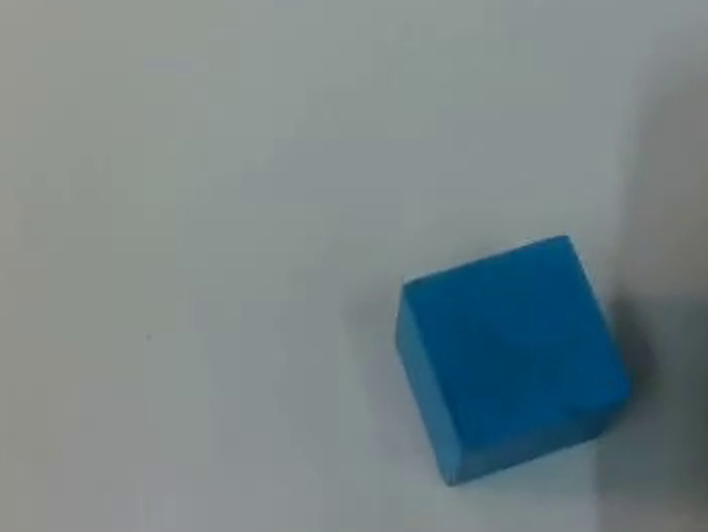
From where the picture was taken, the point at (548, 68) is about 42 cm away.
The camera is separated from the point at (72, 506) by 36 cm.
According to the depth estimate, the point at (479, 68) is 42 cm from the camera.
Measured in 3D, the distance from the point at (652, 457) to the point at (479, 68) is 14 cm.
